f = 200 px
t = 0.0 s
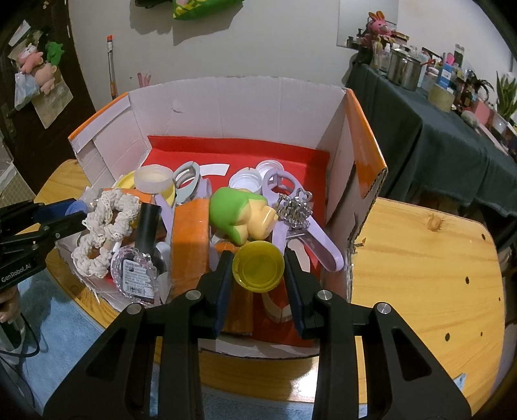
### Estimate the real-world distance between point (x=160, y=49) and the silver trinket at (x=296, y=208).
I get 122.8 cm.

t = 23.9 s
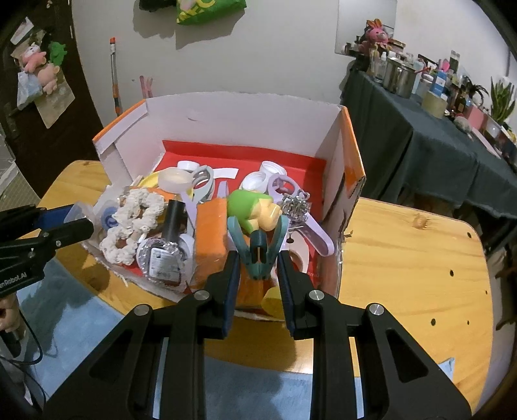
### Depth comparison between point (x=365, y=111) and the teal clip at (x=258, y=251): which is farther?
Point (x=365, y=111).

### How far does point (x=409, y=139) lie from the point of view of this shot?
Around 34.0 cm.

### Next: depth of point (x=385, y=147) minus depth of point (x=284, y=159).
Around 18.9 cm, I think.

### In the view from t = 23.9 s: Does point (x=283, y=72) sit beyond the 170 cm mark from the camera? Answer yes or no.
no

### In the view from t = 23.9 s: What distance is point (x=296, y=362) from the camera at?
13.5 cm.

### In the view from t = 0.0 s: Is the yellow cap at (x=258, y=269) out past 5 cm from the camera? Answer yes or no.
yes

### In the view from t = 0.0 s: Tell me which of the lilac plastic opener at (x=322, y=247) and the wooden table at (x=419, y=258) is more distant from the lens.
Looks like the wooden table.

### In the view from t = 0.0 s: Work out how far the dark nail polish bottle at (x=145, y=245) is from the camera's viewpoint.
13.1 cm.

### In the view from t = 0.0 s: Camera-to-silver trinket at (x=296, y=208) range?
It's 13.6 cm away.

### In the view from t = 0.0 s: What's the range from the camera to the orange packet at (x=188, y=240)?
11.7 cm or so.

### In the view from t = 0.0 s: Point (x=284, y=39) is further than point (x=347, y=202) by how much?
Around 55.1 cm, I think.

